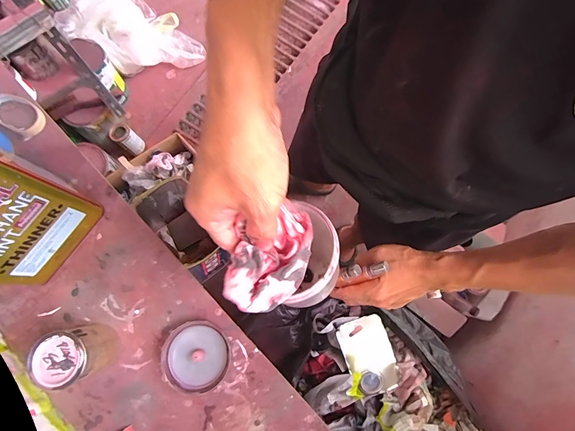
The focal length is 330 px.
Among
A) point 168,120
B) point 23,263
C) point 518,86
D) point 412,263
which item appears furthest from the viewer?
point 168,120

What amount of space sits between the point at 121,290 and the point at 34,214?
18.3 cm

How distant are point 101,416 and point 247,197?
513 mm

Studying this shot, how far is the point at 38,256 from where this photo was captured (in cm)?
49.9

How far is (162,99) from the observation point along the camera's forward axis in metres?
1.37

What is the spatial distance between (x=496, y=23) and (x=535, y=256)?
0.911 ft

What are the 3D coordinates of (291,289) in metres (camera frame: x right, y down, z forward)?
(0.004, 0.066, 0.296)

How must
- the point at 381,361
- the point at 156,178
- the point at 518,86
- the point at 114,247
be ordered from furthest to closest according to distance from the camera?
1. the point at 156,178
2. the point at 381,361
3. the point at 114,247
4. the point at 518,86

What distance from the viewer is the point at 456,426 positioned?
0.71 m

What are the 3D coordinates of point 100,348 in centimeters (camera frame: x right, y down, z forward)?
(-27.4, 19.6, 49.0)

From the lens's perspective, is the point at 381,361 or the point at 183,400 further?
the point at 381,361

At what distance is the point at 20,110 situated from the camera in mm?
634

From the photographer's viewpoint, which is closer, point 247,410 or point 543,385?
point 247,410

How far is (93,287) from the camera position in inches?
22.12

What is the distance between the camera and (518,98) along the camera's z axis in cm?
23.1

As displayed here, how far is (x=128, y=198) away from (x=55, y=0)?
554mm

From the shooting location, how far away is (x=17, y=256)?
46.3cm

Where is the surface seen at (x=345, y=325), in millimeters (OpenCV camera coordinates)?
(121, 232, 701)

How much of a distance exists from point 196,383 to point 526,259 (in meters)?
0.47

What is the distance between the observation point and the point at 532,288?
36.9 centimetres

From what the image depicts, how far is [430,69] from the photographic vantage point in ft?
0.76

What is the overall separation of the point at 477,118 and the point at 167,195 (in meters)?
0.60

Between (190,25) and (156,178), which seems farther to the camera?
(190,25)
